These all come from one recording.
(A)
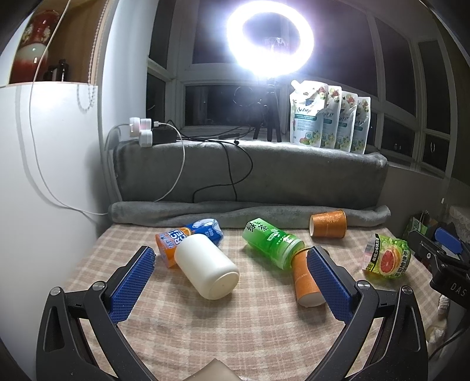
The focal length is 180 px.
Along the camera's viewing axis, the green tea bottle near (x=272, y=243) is 31 centimeters out.
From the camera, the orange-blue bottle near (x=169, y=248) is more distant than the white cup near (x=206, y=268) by 5 centimeters.
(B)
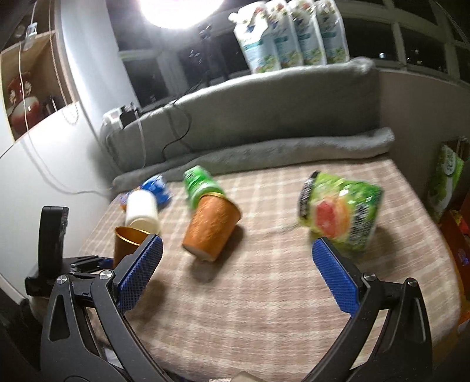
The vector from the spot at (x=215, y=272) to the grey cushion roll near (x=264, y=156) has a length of 26 centimeters.
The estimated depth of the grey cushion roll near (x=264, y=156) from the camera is 38 centimeters.
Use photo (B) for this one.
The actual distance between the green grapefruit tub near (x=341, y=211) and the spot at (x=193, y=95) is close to 39 centimeters.
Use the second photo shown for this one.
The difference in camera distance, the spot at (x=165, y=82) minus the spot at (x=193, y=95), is 60 centimeters.
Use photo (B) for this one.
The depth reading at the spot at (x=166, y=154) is 49 centimeters.
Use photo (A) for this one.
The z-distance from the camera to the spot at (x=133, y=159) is 42 centimeters.
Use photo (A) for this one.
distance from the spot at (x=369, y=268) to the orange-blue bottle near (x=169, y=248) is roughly 38 centimeters
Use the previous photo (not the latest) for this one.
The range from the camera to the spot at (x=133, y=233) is 39 centimeters.
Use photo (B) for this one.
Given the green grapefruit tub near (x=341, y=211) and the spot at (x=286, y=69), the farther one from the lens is the spot at (x=286, y=69).
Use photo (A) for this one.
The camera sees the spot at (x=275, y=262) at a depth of 30 centimeters.
